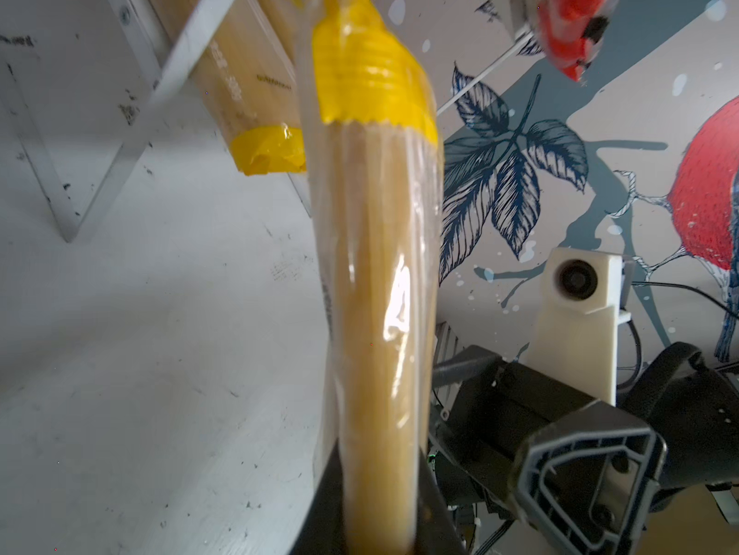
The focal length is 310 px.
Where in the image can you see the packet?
[379,287]

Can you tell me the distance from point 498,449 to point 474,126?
485 mm

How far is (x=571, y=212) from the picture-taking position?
52.4 centimetres

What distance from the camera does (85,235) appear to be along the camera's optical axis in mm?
242

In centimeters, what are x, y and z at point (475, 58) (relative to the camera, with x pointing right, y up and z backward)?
(16.7, 32.3, -48.3)

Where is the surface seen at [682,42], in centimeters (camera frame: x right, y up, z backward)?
(41.1, 28.8, -39.5)

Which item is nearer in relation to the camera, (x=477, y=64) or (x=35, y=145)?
(x=35, y=145)

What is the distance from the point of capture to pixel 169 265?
0.933 feet

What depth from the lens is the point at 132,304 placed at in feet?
0.819

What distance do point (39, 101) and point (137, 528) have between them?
31.5 centimetres

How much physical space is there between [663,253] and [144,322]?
71.1 cm

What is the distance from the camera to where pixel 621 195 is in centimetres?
48.8

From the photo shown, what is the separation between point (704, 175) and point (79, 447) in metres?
0.749

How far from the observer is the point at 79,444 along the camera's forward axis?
0.644ft

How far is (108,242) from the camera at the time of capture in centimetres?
25.5

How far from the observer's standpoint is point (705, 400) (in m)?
0.187

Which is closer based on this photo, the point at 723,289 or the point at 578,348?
the point at 578,348

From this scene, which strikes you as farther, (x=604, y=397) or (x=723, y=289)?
(x=723, y=289)
